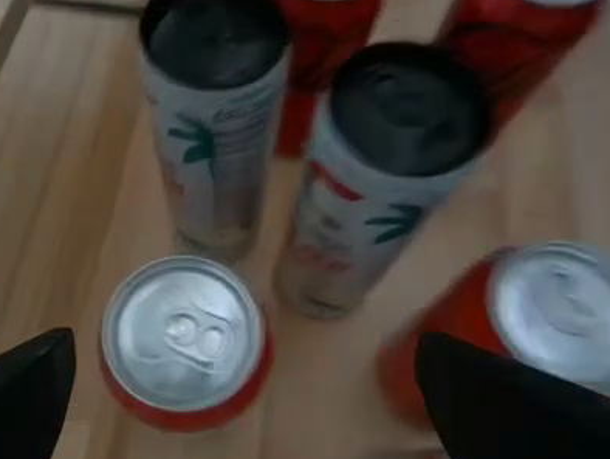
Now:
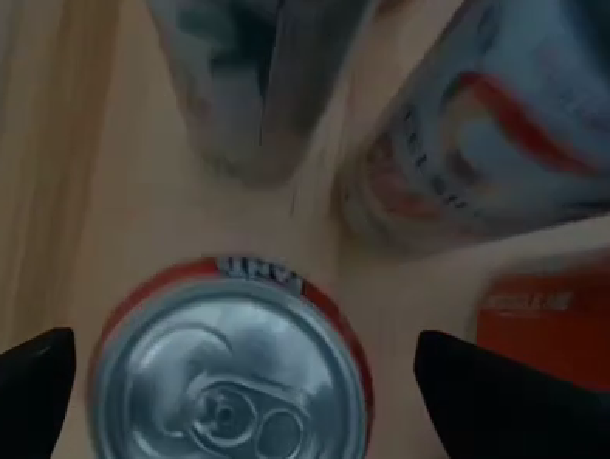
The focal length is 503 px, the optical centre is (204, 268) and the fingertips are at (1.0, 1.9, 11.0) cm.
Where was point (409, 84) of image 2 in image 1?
[302, 185]
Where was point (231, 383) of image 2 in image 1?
[190, 316]
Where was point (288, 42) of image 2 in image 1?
[223, 145]
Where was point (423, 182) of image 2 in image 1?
[312, 236]
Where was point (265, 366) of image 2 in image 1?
[203, 304]
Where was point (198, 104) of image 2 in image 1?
[178, 187]
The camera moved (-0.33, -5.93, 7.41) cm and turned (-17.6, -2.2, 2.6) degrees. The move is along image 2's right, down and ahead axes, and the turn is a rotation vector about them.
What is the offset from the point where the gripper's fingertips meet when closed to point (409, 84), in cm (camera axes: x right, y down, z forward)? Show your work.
Same point in image 1: (302, 185)
Lens distortion: small
Without the rotation = (302, 185) rotated by (17.6, 2.2, -2.6) degrees = (326, 5)
Disparity in x = 326 - 409 = -83 px
Pixels from centre = 326 - 204 = 122 px
Depth = (focal length · move right - pixels from centre · move ahead) / disparity = (503 · (-0.33) - 122 · 7.41) / (-83) = (-165.99 - 904.02) / (-83) = -1070.01 / (-83) = 12.9 cm
Right of the camera = (x - centre x) · depth / focal length = (409 - 204) · 12.9 / 503 = 5.3 cm
Down from the camera = (y - centre y) · depth / focal length = (84 - 268) · 12.9 / 503 = -4.7 cm
Offset = (right, down, depth) - fingertips = (5.3, -4.7, 12.9) - (1.0, 1.9, 11.0) = (4.3, -6.6, 1.9) cm
Between the fingers? no
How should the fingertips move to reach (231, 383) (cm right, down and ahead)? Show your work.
Same point in image 1: (190, 316)
Lens distortion: small
Without the rotation = (190, 316) rotated by (17.6, 2.2, -2.6) degrees = (208, 160)
Disparity in y = 160 - 383 = -223 px
Pixels from centre = 160 - 268 = -108 px
Depth = (focal length · move down - pixels from centre · move ahead) / disparity = (503 · (-5.93) - (-108) · 7.41) / (-223) = (-2982.79 - (-800.28)) / (-223) = -2182.51 / (-223) = 9.8 cm
Right of the camera = (x - centre x) · depth / focal length = (231 - 204) · 9.8 / 503 = 0.5 cm
Down from the camera = (y - centre y) · depth / focal length = (383 - 268) · 9.8 / 503 = 2.2 cm
Offset = (right, down, depth) - fingertips = (0.5, 2.2, 9.8) - (1.0, 1.9, 11.0) = (-0.5, 0.3, -1.2) cm
Between the fingers? yes
